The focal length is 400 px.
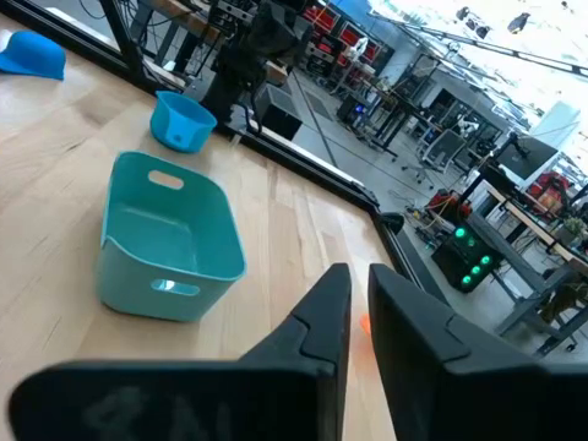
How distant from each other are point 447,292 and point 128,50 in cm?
315.6

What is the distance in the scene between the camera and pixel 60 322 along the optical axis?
0.861 feet

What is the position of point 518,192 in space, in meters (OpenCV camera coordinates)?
(2.093, -0.256, 3.547)

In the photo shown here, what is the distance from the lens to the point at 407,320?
0.074 meters

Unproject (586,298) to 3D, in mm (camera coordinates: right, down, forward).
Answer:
(2385, 636, 3068)

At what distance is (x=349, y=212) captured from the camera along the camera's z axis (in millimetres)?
756

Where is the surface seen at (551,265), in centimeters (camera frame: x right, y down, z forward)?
(215.2, 37.4, 315.9)

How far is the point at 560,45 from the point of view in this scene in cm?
428.1

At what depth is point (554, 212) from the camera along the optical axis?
3329mm

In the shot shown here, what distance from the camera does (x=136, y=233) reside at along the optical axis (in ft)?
1.212

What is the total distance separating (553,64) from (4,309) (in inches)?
214.89

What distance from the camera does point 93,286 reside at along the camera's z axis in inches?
11.84

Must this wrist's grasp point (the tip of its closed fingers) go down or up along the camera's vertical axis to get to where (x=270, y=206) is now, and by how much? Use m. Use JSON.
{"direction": "up", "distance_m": 0.039}

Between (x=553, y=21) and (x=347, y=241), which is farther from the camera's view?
(x=553, y=21)

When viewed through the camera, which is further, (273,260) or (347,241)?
(347,241)

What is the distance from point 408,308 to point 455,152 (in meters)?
5.259

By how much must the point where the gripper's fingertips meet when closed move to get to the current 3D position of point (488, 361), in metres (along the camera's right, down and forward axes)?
(0.012, 0.003, -0.051)

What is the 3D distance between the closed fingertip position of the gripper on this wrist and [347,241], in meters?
0.533

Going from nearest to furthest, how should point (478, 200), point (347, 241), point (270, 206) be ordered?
point (270, 206) < point (347, 241) < point (478, 200)

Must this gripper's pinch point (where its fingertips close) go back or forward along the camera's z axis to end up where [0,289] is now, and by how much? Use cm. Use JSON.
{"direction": "forward", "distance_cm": 15.0}

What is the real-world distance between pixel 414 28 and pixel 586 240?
3.349 m

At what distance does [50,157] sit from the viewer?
0.397m

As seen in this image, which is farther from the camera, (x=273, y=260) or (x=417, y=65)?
(x=417, y=65)

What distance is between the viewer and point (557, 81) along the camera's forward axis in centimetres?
432.6

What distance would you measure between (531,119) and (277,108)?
3.606 metres

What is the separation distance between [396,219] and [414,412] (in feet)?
2.433

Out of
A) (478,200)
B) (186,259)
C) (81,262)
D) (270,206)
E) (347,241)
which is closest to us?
(81,262)
